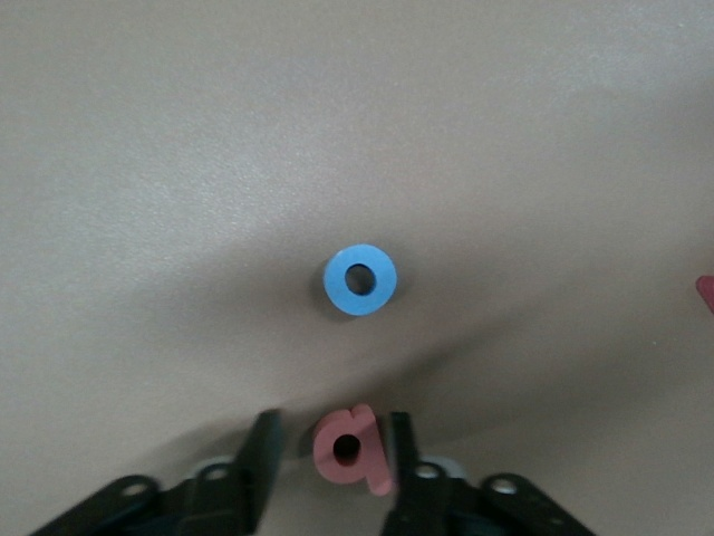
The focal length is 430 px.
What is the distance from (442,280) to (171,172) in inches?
4.11

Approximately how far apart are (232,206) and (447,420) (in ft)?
0.374

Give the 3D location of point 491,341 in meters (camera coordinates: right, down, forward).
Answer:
(0.051, 0.027, 0.168)

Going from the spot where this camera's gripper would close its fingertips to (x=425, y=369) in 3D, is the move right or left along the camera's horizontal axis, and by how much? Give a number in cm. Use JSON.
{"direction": "right", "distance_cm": 3.5}

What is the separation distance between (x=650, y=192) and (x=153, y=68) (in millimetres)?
194

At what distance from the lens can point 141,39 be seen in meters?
0.144

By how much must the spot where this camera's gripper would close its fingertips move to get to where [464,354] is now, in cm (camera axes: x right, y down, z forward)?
(5.1, -3.1, 0.3)

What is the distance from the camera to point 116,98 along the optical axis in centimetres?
14.4

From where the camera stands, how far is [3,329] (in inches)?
5.64

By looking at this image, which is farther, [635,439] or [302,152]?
[635,439]

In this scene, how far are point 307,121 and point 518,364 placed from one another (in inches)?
4.82

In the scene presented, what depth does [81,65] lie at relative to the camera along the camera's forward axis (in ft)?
0.465

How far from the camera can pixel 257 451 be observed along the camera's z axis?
136 mm

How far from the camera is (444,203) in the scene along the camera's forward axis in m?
0.162

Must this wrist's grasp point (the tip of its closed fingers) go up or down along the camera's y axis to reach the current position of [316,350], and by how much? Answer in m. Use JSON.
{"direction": "up", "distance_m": 0.034}

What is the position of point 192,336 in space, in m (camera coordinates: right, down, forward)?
(-0.059, 0.022, 0.152)

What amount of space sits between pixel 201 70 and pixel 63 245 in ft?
0.247

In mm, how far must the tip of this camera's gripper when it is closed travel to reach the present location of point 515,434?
73

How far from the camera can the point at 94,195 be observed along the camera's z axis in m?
0.145

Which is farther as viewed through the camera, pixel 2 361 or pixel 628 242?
pixel 628 242

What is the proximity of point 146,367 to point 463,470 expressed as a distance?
0.126 meters

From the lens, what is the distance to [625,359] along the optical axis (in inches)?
6.98

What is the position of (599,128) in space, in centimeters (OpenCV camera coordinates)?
(9.4, -5.7, 16.9)

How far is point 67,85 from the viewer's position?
0.464ft
